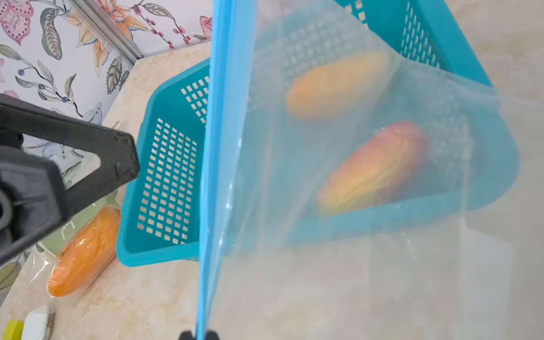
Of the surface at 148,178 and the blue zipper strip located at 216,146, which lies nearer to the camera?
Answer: I'd say the blue zipper strip located at 216,146.
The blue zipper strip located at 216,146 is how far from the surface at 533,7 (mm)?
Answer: ~443 millimetres
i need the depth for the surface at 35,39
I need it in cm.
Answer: Maybe 60.0 centimetres.
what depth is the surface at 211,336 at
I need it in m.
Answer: Roughly 0.089 metres.
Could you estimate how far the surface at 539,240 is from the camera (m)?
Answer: It's about 0.281 metres away.
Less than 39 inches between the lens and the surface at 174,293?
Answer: yes
